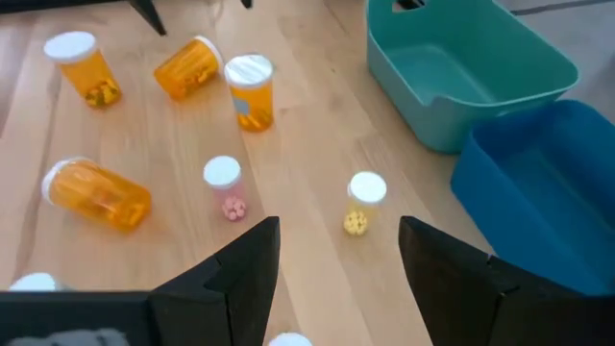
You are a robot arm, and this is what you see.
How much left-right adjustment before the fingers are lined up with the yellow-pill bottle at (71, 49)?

240 mm to the left or so.

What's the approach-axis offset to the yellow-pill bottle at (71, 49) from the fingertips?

I'd say 224 mm.

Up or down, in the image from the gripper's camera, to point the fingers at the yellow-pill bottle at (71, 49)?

Go up.

